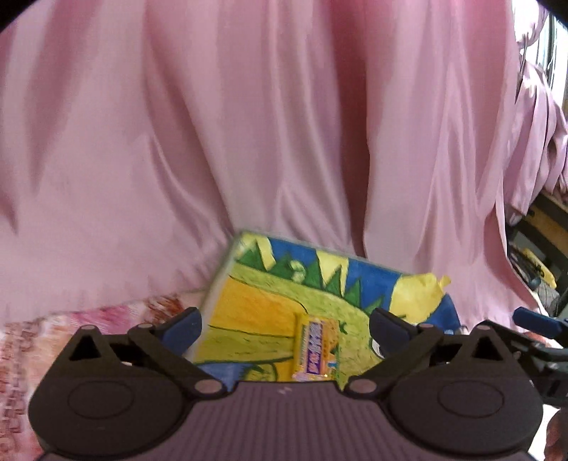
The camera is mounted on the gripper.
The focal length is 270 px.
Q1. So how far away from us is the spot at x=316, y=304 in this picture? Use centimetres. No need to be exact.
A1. 35 centimetres

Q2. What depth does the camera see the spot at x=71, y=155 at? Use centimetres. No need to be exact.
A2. 26 centimetres

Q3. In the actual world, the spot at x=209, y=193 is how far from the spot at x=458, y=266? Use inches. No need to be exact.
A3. 18 inches

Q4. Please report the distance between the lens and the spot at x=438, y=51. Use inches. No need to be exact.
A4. 10 inches

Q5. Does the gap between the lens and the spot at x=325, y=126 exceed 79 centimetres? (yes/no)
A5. No

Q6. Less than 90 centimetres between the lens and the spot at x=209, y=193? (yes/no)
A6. Yes

